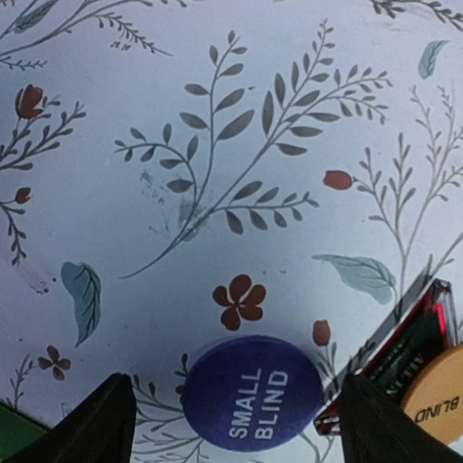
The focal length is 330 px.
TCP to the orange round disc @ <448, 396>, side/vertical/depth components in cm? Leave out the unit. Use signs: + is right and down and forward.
[+7.8, +1.1, -0.4]
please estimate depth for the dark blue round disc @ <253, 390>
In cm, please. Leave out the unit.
9.8
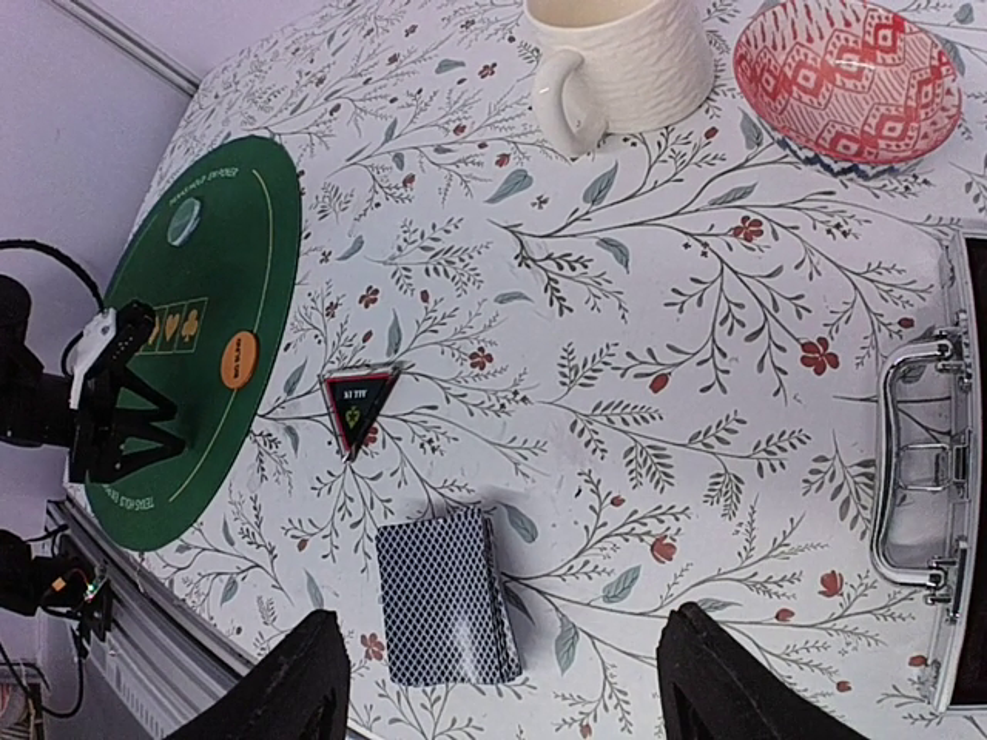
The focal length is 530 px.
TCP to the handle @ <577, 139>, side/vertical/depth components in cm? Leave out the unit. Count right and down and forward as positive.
[+4.5, -8.6, +23.6]
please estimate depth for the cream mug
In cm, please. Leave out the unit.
23.7
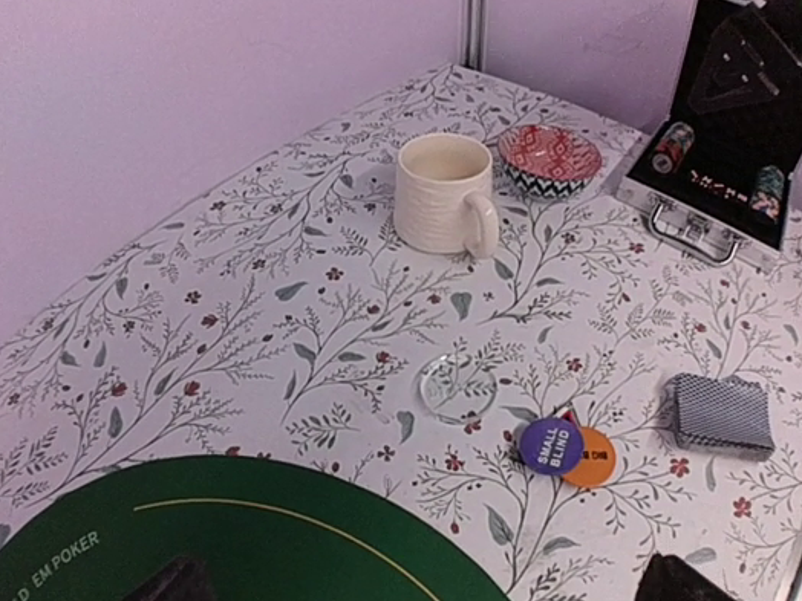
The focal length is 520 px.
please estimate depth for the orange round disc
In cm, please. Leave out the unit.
35.2
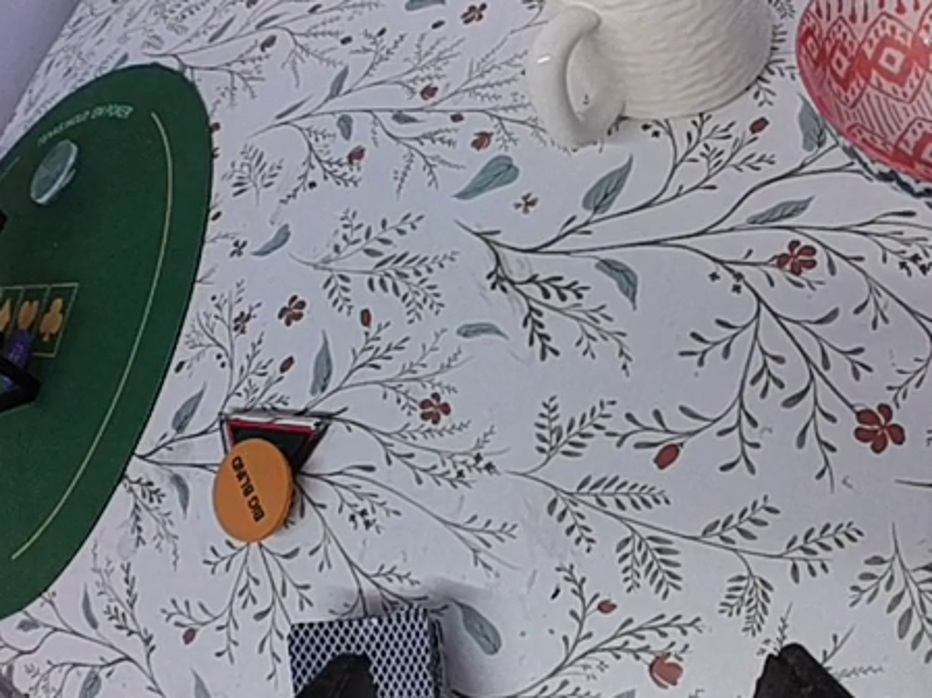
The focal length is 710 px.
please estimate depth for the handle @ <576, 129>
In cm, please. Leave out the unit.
28.7
